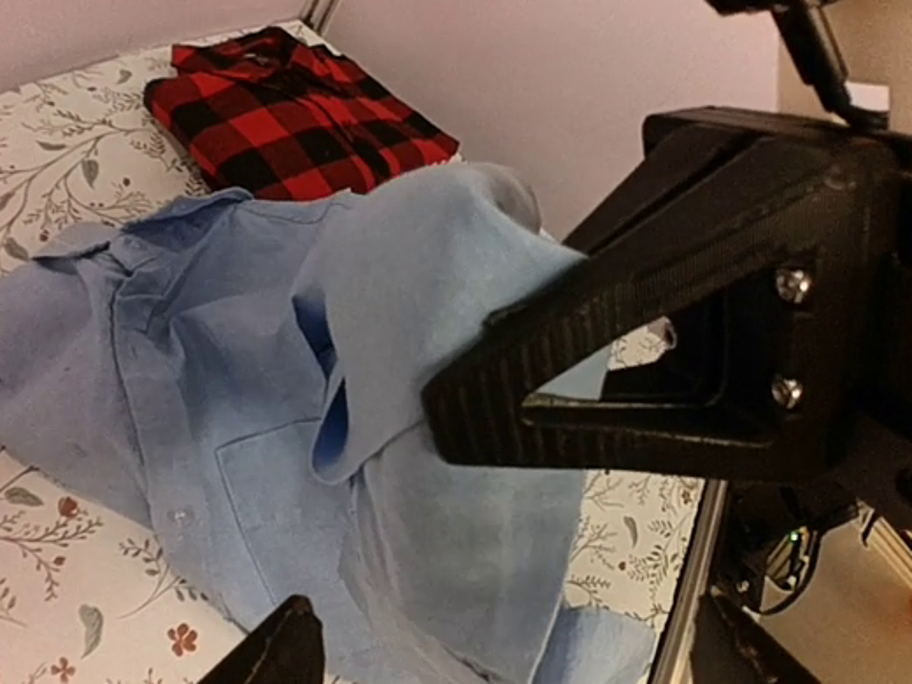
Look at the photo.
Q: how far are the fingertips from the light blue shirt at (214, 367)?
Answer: Roughly 25 cm.
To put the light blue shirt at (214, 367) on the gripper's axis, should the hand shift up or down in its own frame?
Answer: Down.
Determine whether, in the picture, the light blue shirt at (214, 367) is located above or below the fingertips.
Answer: Above.
